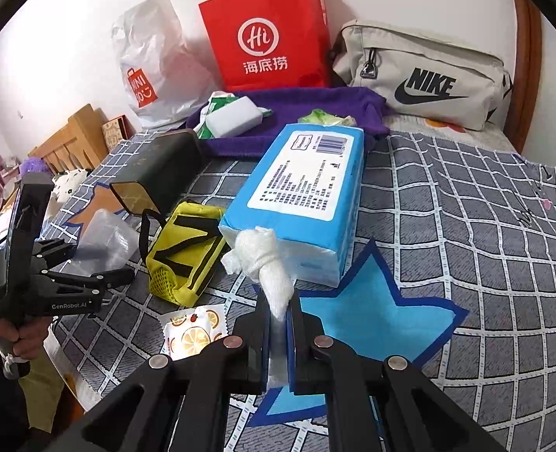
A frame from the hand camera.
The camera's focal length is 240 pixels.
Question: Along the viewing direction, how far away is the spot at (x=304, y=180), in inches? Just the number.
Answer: 7.2

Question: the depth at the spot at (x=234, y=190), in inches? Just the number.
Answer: 11.2

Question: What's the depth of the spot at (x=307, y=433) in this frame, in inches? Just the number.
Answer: 4.3

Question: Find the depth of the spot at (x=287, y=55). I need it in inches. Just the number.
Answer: 14.7

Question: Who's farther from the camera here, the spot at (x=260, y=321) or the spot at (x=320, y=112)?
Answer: spot at (x=320, y=112)

